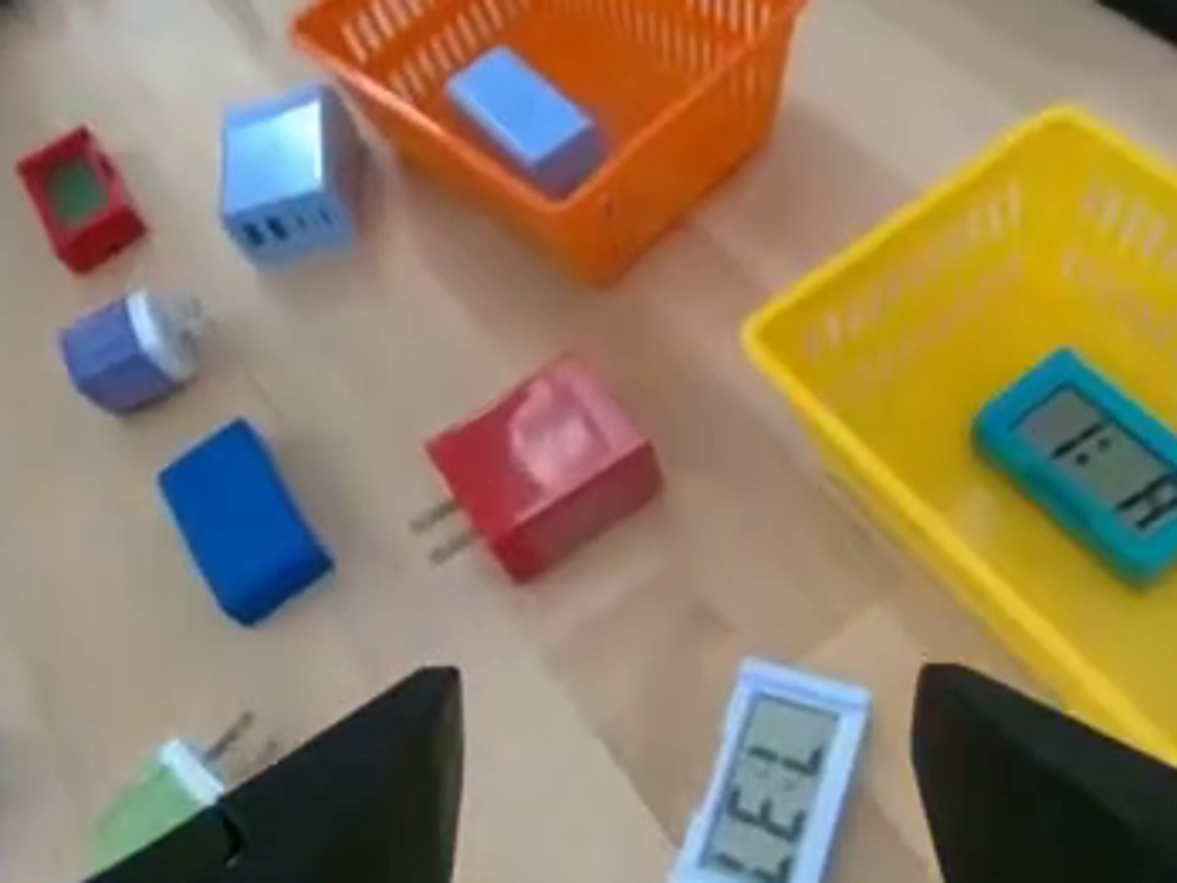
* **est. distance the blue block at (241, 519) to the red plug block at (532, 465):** 9.8 cm
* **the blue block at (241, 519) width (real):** 3.7 cm
